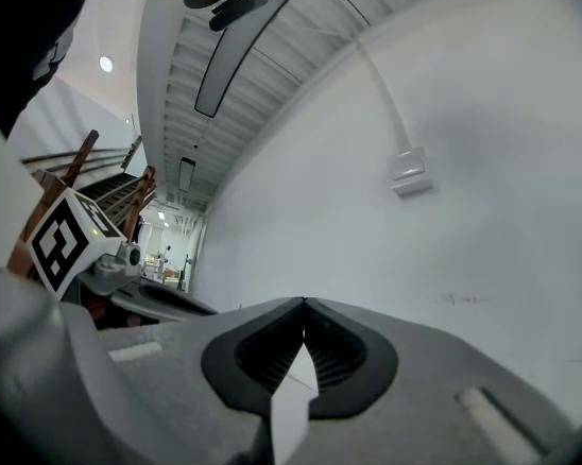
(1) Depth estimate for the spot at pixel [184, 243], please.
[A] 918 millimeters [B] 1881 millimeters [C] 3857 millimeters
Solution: C
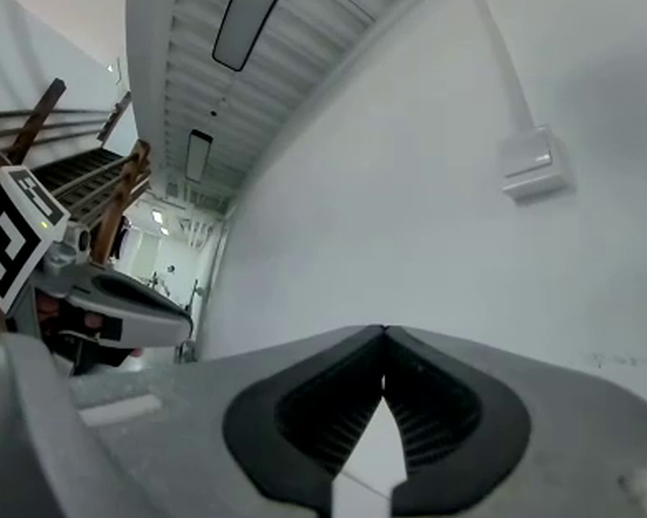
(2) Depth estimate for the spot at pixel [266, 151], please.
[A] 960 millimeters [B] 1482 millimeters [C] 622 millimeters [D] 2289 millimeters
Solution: D
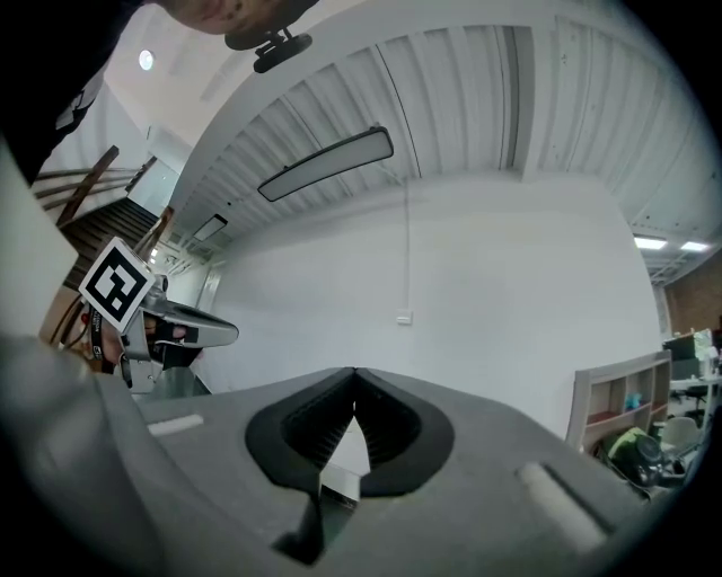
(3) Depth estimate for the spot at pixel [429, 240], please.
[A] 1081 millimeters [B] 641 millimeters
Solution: A
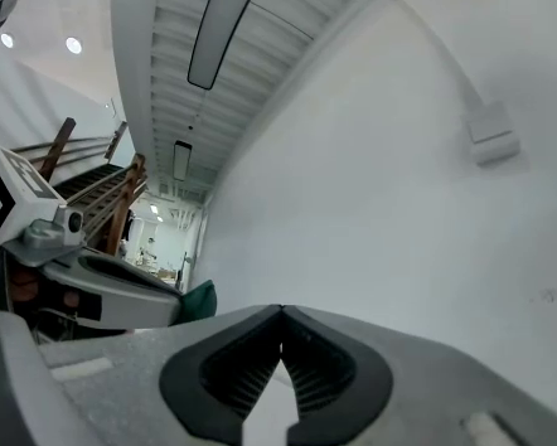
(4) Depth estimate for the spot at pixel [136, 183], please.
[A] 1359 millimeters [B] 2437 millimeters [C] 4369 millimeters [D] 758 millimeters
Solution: B
